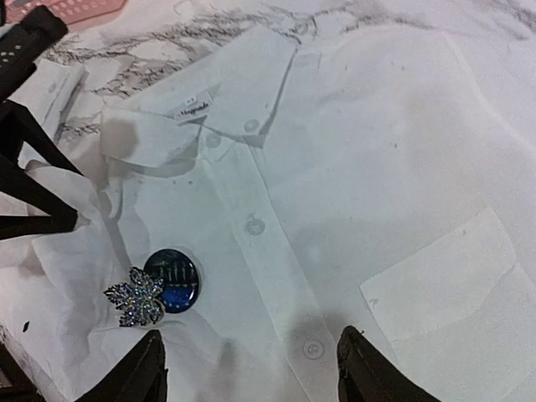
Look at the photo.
Q1. If you had to nudge the round dark blue disc at (168, 264) out of the gripper's reach, which direction, left or right, in the camera frame would you nudge it?
A1. left

Q2. If only the right half of the picture were kept, would the round dark blue disc at (168, 264) be cropped out?
A2. yes

